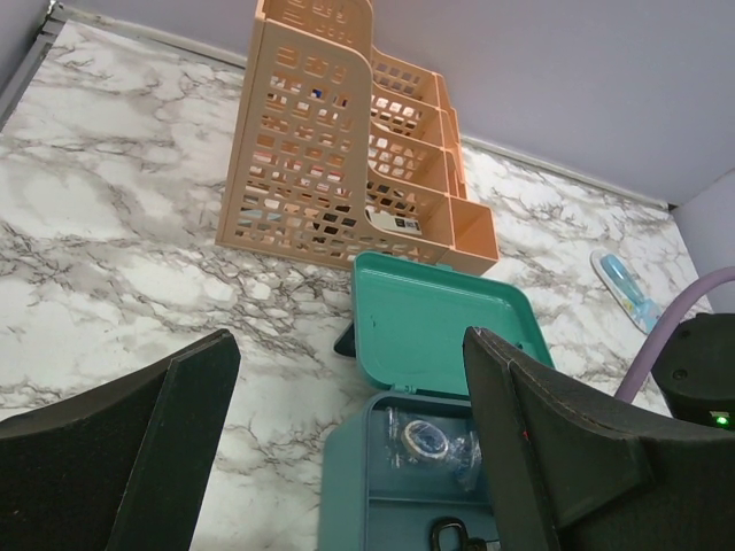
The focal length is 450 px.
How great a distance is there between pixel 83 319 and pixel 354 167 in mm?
289

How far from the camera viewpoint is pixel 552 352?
618 mm

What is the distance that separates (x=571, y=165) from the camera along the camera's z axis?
2.828 feet

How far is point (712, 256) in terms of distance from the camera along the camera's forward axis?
0.878m

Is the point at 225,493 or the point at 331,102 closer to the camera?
the point at 331,102

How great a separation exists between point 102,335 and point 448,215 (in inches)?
15.28

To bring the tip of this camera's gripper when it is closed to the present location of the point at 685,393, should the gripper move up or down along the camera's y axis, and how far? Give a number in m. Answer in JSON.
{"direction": "down", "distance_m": 0.033}

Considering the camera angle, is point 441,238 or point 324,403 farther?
point 441,238

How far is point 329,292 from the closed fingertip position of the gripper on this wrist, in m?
0.384

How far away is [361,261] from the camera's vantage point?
0.468 metres

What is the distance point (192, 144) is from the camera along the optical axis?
0.558m

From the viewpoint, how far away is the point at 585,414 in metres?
0.076

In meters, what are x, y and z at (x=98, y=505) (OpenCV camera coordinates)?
(-0.044, 0.036, 0.072)

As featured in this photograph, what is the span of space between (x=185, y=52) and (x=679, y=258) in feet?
3.049

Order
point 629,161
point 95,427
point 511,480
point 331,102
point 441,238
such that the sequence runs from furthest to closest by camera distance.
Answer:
1. point 629,161
2. point 441,238
3. point 331,102
4. point 511,480
5. point 95,427

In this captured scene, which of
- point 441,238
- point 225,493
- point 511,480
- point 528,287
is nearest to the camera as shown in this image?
point 511,480

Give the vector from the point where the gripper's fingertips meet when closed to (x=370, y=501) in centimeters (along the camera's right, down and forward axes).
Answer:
(0.6, 14.5, 18.5)

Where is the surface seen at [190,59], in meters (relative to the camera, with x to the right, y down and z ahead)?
(-0.255, -0.313, 0.627)

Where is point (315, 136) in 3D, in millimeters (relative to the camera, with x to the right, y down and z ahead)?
(-47, -120, 371)

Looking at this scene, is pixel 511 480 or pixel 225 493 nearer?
pixel 511 480

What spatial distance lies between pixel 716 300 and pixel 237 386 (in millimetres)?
875

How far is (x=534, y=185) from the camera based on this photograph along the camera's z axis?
2.592 ft

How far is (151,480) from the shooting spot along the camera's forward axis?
0.292 ft

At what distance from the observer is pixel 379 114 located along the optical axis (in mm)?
648

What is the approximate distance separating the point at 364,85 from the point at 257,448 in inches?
13.01

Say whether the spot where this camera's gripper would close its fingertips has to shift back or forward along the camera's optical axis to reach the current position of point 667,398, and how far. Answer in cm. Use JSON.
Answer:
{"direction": "forward", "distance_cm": 6.6}

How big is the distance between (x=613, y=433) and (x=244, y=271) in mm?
474
